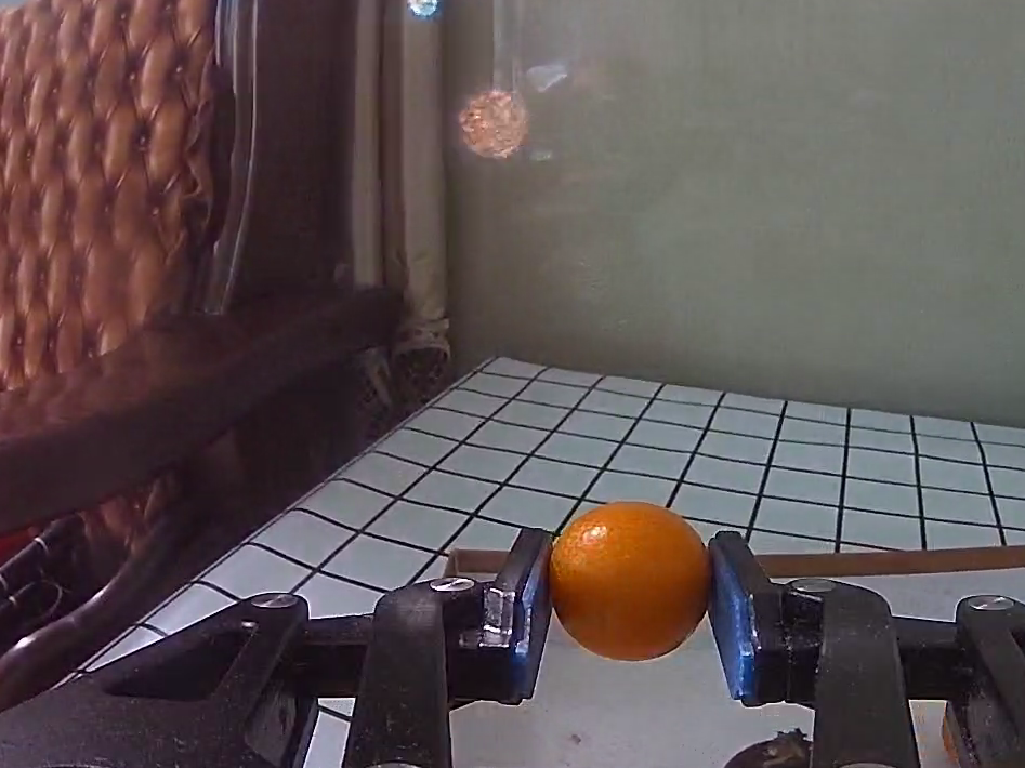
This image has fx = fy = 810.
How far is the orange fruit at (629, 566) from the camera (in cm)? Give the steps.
Actual size: about 2.8 cm
Endpoints: (629, 502), (629, 660)
Size in pixels = 660 - 502 = 158 px
Depth = focal length * actual size / size in pixels = 810 * 2.8 / 158 = 14.4 cm
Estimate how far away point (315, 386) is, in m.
0.568
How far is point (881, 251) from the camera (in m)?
0.583
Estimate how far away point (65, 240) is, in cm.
52.0
